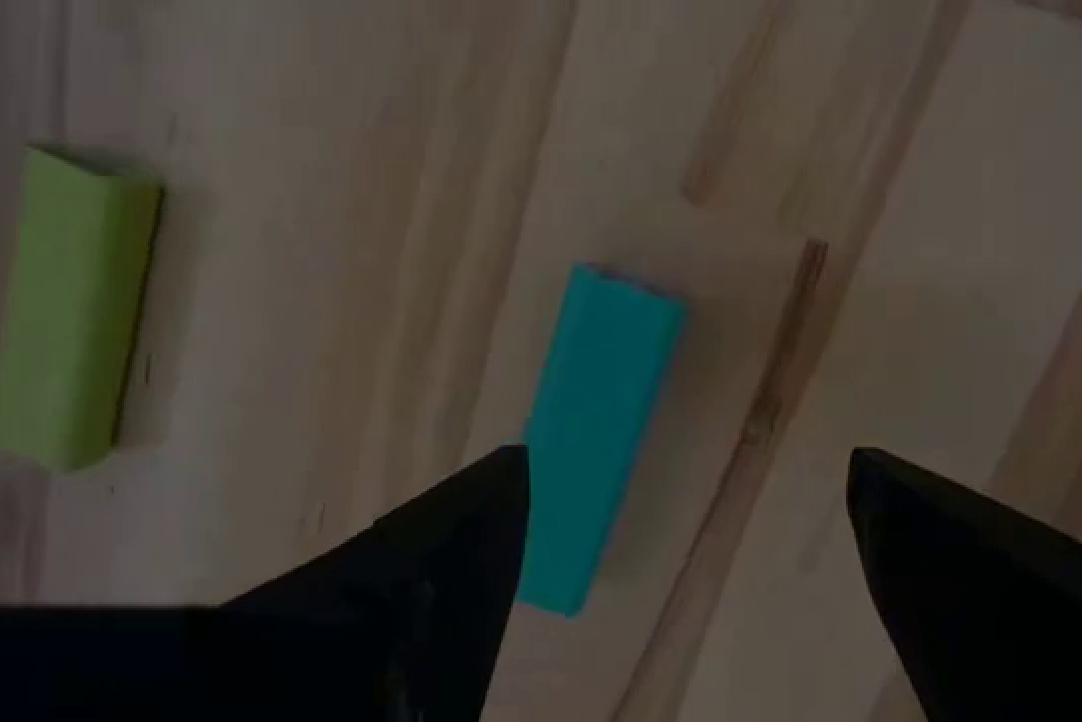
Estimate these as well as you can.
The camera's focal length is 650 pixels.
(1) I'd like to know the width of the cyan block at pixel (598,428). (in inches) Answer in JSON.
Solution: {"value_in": 0.9}
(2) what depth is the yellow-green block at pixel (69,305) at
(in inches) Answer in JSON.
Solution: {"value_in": 5.8}
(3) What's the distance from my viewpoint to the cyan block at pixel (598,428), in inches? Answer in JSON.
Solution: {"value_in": 5.3}
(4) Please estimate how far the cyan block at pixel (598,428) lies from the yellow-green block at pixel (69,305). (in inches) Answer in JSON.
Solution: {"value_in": 4.9}
